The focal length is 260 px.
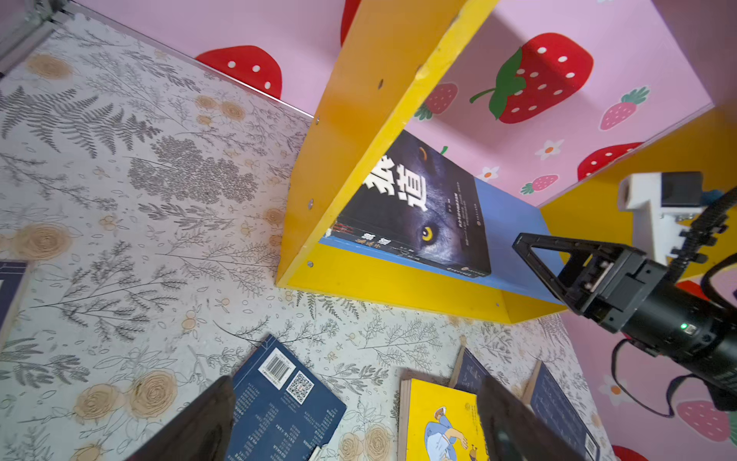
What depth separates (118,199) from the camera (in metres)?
0.31

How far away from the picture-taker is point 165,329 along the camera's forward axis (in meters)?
0.28

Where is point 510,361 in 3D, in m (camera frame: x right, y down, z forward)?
(0.309, 0.225, 0.519)

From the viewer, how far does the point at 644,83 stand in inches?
20.77

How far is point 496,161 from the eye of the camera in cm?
68.8

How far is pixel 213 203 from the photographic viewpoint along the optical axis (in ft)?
1.18

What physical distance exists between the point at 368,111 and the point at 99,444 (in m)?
0.34

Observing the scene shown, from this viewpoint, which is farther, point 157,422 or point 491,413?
point 157,422

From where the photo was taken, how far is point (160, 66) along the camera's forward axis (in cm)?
41.6

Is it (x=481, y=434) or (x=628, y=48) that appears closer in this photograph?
(x=481, y=434)

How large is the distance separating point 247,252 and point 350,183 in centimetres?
22.7

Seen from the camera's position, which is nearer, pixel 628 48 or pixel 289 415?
pixel 289 415

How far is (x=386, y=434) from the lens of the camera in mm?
342

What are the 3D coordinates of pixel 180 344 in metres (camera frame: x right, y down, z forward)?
(-0.191, 0.103, 0.278)

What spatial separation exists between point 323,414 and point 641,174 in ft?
1.30

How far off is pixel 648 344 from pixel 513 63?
0.49m

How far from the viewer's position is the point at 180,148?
374 mm

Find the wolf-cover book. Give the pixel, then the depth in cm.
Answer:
(422,211), 29.4 cm
